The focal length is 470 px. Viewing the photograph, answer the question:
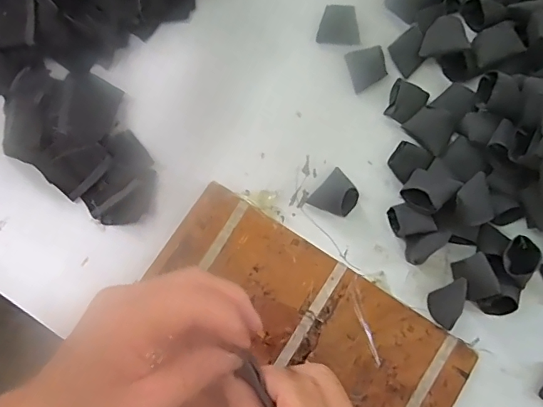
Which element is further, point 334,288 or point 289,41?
point 289,41

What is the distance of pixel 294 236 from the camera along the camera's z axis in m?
0.411

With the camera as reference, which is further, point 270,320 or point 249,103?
point 249,103

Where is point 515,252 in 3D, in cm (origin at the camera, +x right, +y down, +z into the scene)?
(20.1, 4.0, 38.8)

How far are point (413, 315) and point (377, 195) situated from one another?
0.369 ft

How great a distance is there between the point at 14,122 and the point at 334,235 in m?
0.313

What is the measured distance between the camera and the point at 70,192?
41.5 cm

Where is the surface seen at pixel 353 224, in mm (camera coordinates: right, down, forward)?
(75, 19, 429)

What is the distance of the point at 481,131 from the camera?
0.414 m

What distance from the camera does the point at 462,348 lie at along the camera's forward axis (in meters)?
0.392

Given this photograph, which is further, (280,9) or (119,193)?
(280,9)

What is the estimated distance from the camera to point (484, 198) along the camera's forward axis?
0.402 meters

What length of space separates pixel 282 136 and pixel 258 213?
0.277 feet

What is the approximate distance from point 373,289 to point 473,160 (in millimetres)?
151

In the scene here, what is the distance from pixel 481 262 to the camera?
1.281ft

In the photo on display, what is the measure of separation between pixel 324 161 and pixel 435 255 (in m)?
0.133

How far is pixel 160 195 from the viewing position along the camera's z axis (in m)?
0.427

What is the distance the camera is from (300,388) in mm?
213

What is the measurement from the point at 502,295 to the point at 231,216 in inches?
9.30

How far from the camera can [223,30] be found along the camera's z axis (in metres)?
0.478

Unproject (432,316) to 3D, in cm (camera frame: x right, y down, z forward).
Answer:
(13.9, 9.8, 40.4)
